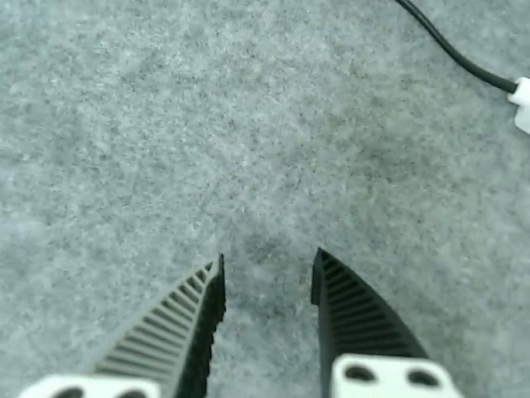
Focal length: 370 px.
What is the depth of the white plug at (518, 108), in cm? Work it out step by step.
Actual span ≈ 2.3 cm
Opposite edges: (518, 79), (518, 128)
Apparent span = 128 - 79 = 49 px
Depth = focal length × actual span / apparent span = 370 × 2.3 / 49 = 17.4 cm
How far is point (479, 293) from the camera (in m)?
0.167
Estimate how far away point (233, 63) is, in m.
0.164
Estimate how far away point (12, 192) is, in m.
0.147
